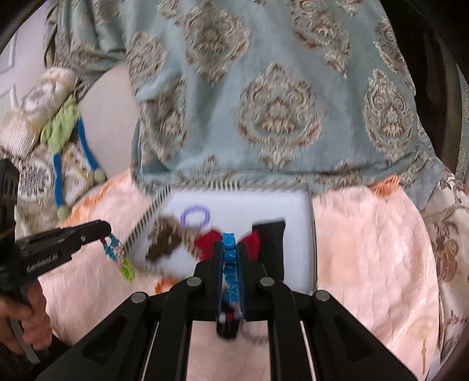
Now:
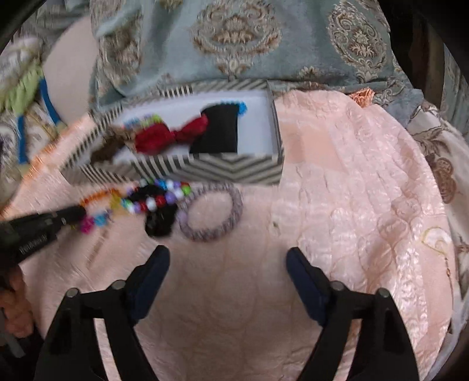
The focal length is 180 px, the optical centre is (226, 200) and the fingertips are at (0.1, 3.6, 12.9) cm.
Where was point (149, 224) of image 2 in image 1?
[220, 330]
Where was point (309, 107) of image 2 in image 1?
[341, 212]
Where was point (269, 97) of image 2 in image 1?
[310, 207]
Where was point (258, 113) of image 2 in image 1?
[299, 221]
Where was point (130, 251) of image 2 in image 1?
[205, 345]
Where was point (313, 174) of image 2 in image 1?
[336, 292]
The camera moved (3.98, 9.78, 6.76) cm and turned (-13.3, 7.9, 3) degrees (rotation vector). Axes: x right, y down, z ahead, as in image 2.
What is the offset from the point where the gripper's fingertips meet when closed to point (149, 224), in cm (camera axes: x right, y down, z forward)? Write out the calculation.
Same point in image 1: (220, 330)
Lens distortion: too large to triangulate
Depth ≈ 14.4 cm
Right of the camera ≈ -6.6 cm
Down from the camera ≈ 2.1 cm
Offset = (right, down, depth) - fingertips = (-6.6, 2.1, 14.4) - (0.1, 3.6, 12.9) = (-6.7, -1.5, 1.5) cm
Between the fingers? no
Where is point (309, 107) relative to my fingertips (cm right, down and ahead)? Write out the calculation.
Same point in image 1: (341, 212)
Lens distortion: too large to triangulate
Depth ≈ 25.2 cm
Right of the camera ≈ 14.1 cm
Down from the camera ≈ -15.7 cm
Offset = (right, down, depth) - fingertips = (14.1, -15.7, 25.2) - (0.1, 3.6, 12.9) = (14.0, -19.3, 12.3) cm
Between the fingers? no
